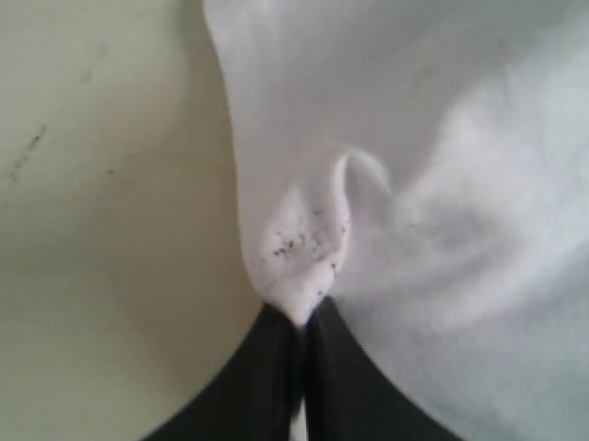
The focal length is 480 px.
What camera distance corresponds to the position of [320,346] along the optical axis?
92 millimetres

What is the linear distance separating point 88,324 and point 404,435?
17.3cm

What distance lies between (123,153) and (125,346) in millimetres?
81

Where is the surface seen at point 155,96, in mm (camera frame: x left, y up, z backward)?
(51, 45, -174)

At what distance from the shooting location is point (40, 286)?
0.204m

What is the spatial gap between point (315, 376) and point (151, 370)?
0.445 feet

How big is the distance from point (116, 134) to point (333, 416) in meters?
0.145

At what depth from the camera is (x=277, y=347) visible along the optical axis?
91 millimetres

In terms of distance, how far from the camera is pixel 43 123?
0.605 ft

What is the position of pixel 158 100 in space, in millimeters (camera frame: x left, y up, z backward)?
(50, 44, -174)

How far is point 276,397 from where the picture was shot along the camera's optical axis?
7.6 cm

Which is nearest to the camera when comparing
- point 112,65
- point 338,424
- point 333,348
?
point 338,424

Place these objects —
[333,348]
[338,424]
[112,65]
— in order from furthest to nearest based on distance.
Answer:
[112,65]
[333,348]
[338,424]

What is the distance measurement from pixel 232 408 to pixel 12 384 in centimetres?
19.5

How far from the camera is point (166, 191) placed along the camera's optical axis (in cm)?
18.3

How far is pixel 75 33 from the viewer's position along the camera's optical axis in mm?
173

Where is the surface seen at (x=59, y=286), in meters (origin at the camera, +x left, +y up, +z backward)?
(0.097, -0.027, -0.203)

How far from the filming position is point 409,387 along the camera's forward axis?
0.560 ft

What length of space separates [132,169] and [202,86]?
42mm

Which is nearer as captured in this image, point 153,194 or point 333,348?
point 333,348

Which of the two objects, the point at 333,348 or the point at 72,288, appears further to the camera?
the point at 72,288

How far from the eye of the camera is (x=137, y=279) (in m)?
0.195

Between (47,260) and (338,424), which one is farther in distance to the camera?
(47,260)
